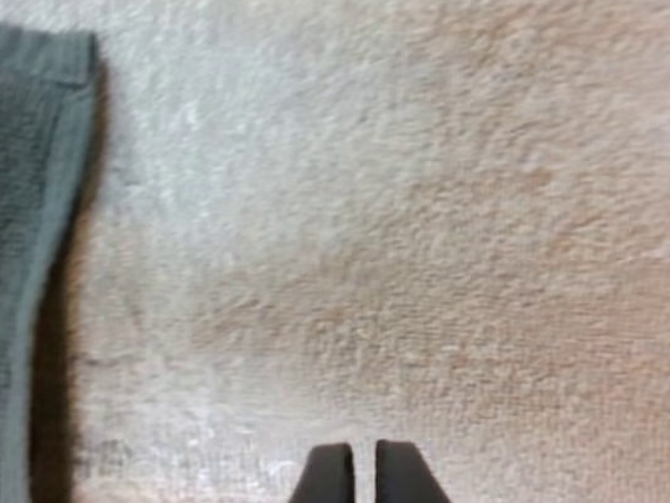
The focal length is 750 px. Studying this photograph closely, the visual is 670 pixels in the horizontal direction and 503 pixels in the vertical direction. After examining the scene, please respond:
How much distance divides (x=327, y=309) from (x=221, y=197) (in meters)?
0.04

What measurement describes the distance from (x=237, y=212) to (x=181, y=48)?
0.05 m

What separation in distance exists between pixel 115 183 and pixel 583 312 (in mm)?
140

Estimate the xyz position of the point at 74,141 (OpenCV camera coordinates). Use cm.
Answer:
(-7.4, -3.1, 21.3)

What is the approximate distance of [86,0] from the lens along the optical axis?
0.21 metres

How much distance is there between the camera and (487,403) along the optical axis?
0.22 meters

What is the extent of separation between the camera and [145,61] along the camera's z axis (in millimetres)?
213

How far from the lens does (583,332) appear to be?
221mm

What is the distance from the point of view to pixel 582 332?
22.1cm

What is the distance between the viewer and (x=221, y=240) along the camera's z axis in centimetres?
21.7

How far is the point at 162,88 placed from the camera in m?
0.21

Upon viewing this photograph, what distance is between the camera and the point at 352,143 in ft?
0.70

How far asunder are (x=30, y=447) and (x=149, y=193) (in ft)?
0.27

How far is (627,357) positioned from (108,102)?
0.545 ft

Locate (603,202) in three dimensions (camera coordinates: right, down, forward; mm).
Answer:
(76, -14, 216)

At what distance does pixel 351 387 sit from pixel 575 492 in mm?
73

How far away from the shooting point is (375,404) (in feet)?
0.73

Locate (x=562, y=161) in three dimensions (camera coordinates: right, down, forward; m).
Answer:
(0.064, -0.025, 0.213)
